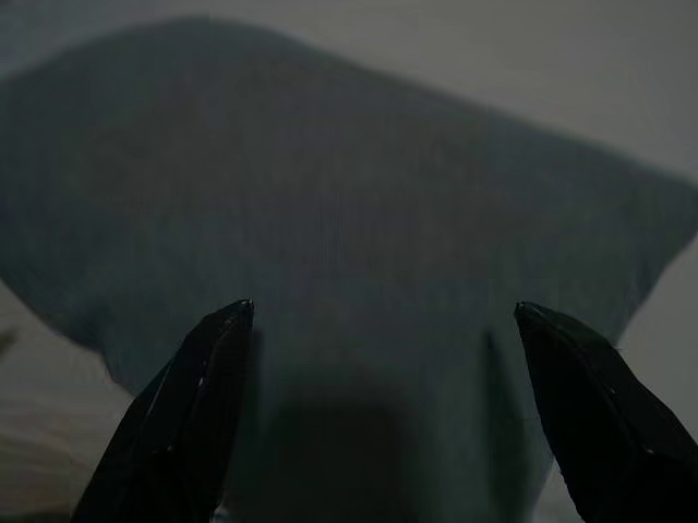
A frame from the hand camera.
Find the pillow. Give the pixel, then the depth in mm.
349,230, 178 mm
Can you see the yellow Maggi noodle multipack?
No
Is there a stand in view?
No
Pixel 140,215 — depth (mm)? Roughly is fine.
Approx. 187 mm
